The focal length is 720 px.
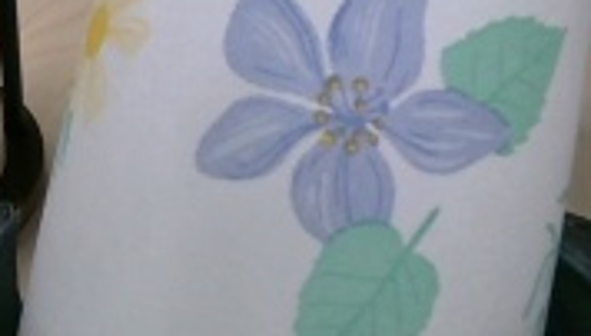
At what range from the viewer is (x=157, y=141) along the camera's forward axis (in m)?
0.061

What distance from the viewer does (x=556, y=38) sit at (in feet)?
0.214

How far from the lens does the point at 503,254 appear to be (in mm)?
63

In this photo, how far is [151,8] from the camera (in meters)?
0.063

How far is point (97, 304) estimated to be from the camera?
0.203 ft

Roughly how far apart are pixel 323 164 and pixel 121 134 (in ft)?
0.060

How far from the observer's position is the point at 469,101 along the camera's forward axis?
6.1 cm

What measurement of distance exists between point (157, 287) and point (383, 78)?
2.5 cm

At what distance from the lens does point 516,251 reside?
0.064 m

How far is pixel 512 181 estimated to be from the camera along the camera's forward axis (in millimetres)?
63

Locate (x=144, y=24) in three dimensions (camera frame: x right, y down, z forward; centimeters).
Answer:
(-1.3, -1.3, 6.3)

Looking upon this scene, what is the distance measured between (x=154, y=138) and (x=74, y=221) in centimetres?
1.2

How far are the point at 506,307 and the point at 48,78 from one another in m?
0.251

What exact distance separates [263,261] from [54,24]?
0.283 m

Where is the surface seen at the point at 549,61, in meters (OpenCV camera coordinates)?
(0.021, -0.009, 0.065)

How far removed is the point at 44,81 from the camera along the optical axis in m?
0.278

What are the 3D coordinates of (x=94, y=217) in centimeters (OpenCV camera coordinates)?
(-1.8, 0.5, 6.3)
